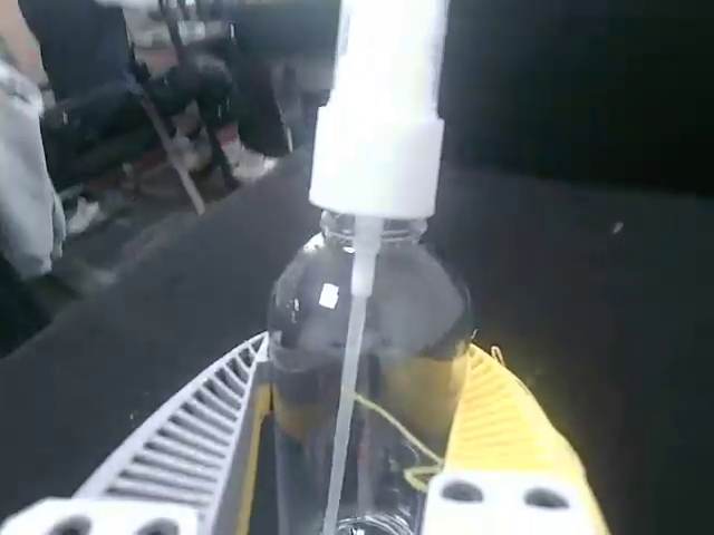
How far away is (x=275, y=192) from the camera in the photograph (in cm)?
52.9

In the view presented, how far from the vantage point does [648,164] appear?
1.427 feet

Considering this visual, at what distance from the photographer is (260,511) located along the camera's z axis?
25.3cm

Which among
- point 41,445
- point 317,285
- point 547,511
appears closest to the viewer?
point 547,511

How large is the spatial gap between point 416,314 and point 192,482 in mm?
49

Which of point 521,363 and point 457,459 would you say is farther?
point 521,363

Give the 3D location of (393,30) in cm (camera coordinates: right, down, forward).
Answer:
(0.8, -3.7, 8.1)

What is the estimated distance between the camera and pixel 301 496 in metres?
0.111

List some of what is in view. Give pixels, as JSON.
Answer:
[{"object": "clear bottle", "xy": [368, 336]}]

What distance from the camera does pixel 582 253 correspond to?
360 millimetres

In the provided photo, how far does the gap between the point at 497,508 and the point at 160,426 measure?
59 mm

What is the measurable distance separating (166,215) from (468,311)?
72.99 inches

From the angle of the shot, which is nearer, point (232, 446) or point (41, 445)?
point (232, 446)

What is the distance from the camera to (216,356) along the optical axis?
1.131 ft

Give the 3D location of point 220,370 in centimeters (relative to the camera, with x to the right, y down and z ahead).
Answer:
(-2.7, 2.4, 11.1)

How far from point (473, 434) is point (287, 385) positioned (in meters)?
0.038

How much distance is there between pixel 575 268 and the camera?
0.349m

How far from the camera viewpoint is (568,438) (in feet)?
0.824
